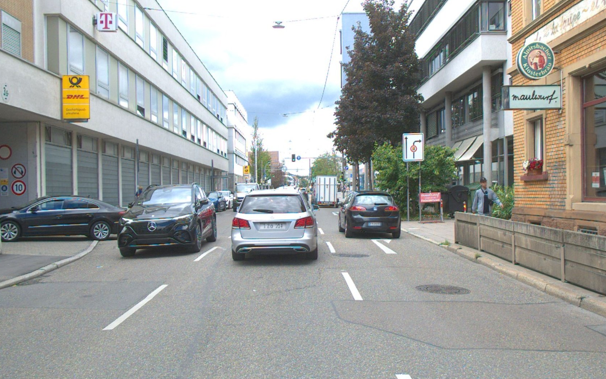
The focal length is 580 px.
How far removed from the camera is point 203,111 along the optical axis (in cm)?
5723

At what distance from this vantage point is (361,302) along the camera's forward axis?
26.2ft

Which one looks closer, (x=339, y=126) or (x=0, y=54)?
(x=0, y=54)

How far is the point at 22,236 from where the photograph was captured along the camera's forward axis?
18238 mm

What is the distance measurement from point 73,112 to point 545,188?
1742cm

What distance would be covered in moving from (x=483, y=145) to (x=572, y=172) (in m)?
17.1

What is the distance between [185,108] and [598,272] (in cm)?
4286

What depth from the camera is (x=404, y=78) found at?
3326 centimetres

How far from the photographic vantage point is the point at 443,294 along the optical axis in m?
8.54

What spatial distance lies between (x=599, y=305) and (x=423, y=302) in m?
2.25

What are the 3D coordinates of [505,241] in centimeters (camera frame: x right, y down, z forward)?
(414, 101, 1180)

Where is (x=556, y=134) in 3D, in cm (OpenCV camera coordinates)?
(580, -120, 1323)

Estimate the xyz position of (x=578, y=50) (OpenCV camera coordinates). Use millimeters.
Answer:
(5757, -2765, 12059)

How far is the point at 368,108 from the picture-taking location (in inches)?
1376

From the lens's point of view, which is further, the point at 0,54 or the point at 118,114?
the point at 118,114

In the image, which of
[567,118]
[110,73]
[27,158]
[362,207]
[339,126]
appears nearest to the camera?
[567,118]

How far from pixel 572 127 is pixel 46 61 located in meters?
19.4

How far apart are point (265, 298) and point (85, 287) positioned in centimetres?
373

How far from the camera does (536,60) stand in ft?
41.9

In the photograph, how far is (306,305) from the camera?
782 cm

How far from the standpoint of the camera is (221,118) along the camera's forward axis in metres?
74.2

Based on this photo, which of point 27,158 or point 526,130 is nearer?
point 526,130

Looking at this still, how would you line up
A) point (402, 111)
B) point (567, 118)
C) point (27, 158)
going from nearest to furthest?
point (567, 118) → point (27, 158) → point (402, 111)
